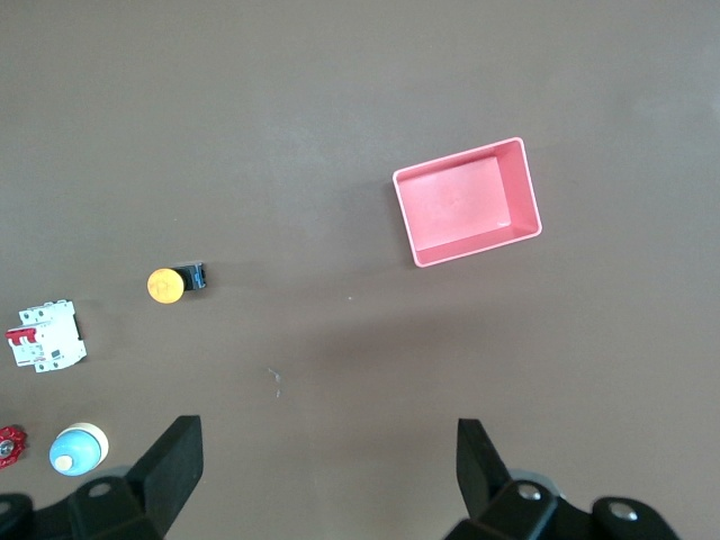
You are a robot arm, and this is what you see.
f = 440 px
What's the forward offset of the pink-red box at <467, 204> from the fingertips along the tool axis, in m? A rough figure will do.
Close to 0.38 m.
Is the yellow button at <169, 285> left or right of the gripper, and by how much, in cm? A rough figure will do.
About 20 cm left.
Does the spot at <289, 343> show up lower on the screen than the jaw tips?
No.
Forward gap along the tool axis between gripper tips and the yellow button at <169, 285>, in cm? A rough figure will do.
31 cm ahead.
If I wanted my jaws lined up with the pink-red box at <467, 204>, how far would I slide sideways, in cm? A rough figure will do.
Best guess: 14 cm right.
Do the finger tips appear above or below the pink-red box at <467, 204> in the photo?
In the photo, the finger tips are below the pink-red box at <467, 204>.
